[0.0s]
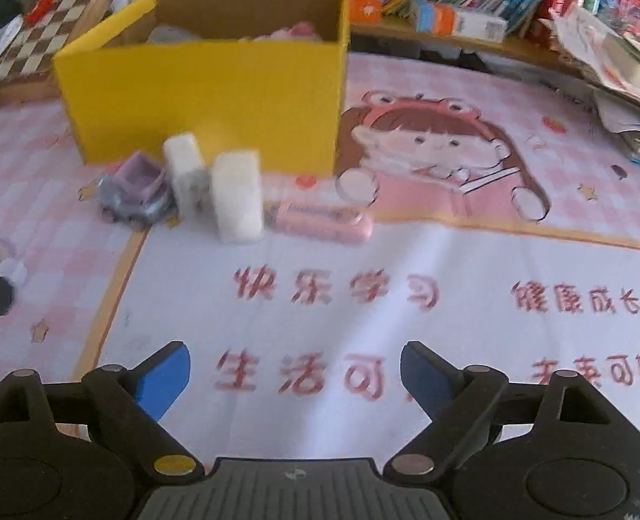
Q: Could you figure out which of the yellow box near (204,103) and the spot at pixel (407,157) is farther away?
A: The spot at pixel (407,157).
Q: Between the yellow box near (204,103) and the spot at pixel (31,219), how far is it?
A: 19 cm.
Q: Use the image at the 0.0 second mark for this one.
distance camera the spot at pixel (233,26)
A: 41 cm.
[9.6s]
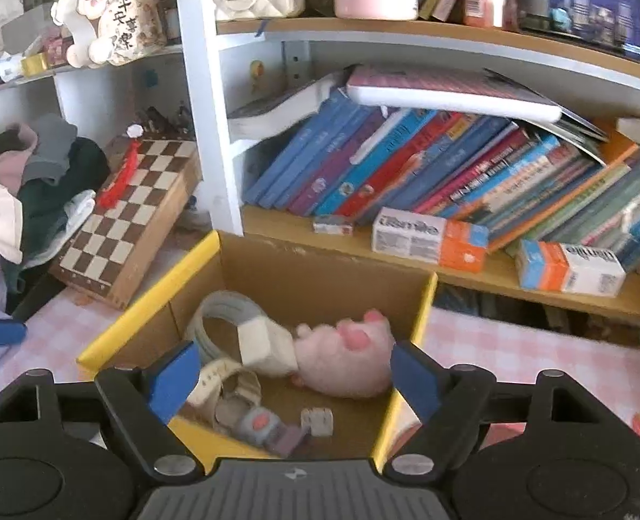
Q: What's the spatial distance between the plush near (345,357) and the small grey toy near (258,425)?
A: 9 cm.
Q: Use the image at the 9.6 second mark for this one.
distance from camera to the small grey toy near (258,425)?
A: 31 cm.
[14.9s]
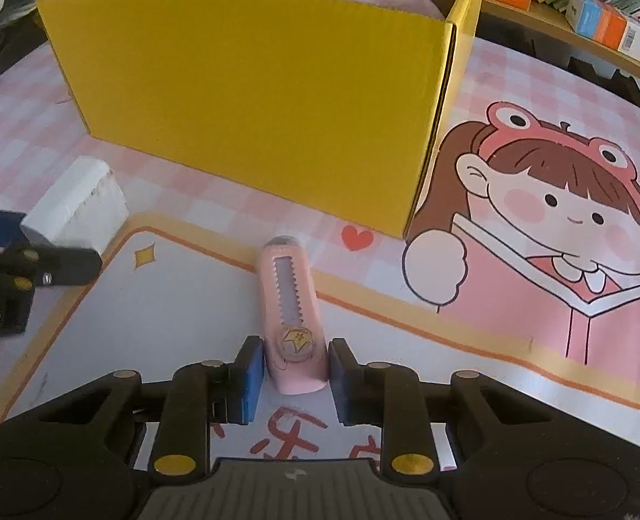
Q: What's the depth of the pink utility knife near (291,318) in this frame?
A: 15 cm.
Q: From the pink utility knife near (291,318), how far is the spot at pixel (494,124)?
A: 22 cm.
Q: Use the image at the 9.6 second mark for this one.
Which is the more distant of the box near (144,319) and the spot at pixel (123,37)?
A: The spot at pixel (123,37).
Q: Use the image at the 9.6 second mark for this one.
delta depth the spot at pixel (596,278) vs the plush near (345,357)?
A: 8 cm.
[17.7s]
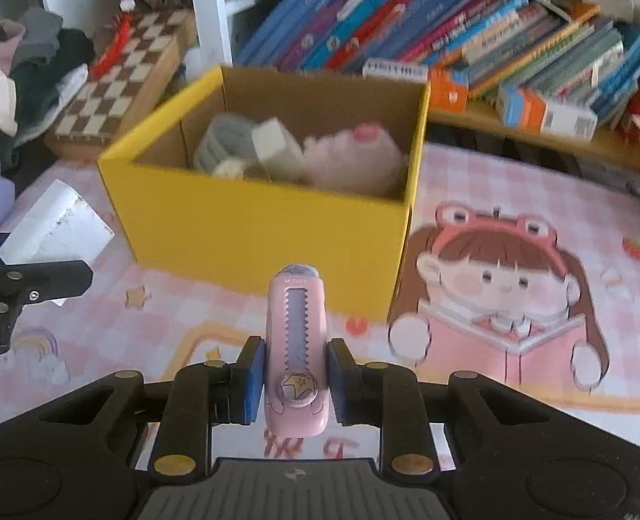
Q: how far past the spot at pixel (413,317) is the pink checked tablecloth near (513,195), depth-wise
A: 12 cm.
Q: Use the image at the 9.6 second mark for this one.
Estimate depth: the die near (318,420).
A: 33 cm.
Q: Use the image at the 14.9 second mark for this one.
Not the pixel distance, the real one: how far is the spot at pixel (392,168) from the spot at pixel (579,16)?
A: 35 cm.
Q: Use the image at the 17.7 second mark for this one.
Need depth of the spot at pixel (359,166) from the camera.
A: 36 cm.
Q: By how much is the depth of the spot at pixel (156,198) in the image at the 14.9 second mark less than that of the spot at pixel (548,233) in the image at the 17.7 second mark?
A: 17 cm.
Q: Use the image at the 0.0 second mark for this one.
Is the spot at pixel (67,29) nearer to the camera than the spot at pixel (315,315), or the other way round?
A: The spot at pixel (315,315).
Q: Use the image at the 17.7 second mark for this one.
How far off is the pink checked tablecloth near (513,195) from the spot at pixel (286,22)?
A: 40 cm.
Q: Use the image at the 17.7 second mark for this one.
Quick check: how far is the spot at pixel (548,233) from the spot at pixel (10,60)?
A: 80 cm.
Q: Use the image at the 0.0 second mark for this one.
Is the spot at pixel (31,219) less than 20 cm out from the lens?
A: No.
